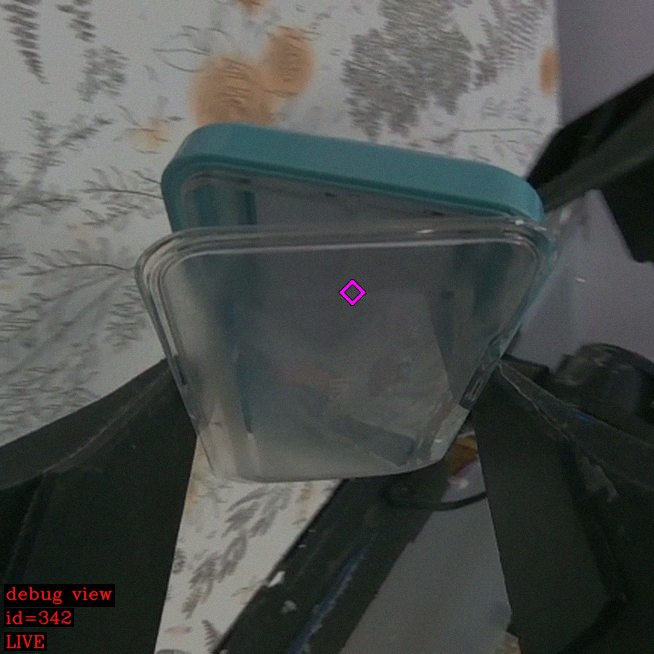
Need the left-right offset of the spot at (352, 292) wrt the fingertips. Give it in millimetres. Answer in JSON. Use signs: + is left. {"left_mm": -3}
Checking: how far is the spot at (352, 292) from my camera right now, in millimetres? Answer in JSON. {"answer_mm": 103}
